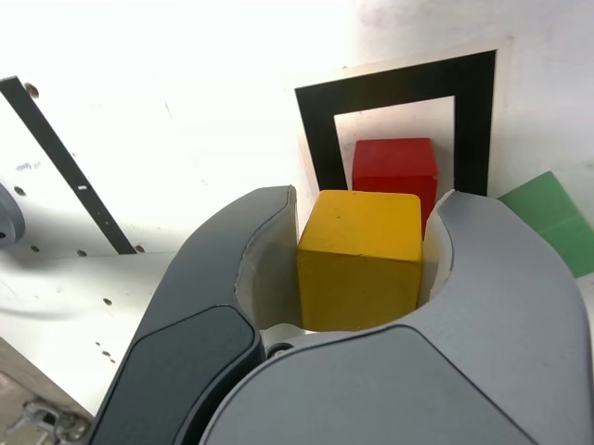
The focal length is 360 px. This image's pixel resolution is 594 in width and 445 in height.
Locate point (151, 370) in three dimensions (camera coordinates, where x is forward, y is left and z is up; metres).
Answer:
(0.066, 0.026, -0.027)

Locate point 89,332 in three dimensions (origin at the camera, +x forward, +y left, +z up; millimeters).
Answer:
(417, 237, -127)

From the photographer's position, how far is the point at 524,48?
16.3 cm

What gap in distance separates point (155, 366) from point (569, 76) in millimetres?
205

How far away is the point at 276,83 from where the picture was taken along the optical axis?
0.640ft

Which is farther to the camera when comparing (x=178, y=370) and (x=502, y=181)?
(x=502, y=181)

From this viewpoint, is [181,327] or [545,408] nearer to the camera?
[545,408]

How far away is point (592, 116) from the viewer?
0.17 metres

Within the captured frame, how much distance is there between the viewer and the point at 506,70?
6.67 inches

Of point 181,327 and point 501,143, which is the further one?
point 501,143

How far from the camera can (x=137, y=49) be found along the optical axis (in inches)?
7.80

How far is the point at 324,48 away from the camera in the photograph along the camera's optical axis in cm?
17.9

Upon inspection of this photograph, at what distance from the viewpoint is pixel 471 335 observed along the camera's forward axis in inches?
2.42

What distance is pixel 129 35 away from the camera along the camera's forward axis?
0.638 feet

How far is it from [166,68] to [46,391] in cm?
319.8

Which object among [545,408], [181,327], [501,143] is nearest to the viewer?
[545,408]

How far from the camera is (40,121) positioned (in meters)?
0.24

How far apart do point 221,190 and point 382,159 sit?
115mm

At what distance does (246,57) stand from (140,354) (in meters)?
0.17

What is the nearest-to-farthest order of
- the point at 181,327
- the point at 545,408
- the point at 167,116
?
the point at 545,408 → the point at 181,327 → the point at 167,116

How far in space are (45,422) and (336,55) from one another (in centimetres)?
338.0

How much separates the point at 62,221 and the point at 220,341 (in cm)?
29.5

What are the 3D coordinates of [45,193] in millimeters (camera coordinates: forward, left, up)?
(285, 197, 24)
